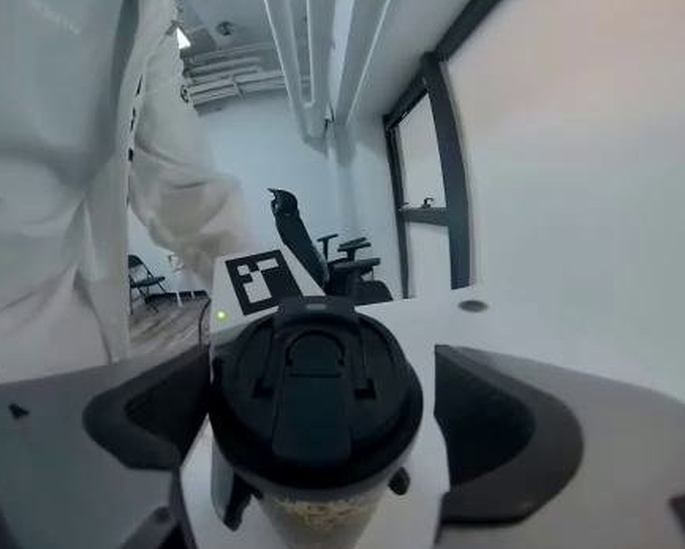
### Of the spot at x=413, y=214 and the spot at x=505, y=306, which lies nearer to the camera?
That's the spot at x=505, y=306.

### What's the range from the camera to the spot at x=209, y=92?
Around 2.2 m.

### Depth reading at the spot at x=272, y=127?
The depth is 2.6 m.

### Compare the depth of the spot at x=299, y=27 and the spot at x=208, y=83. Which is farther?
The spot at x=208, y=83 is the farther one.

### Please tell me the depth of the spot at x=382, y=127 as seen from the camera.
Roughly 1.9 m from the viewpoint.

### how far is it the spot at x=272, y=127 to the spot at x=209, y=92
My estimate is 1.0 m.

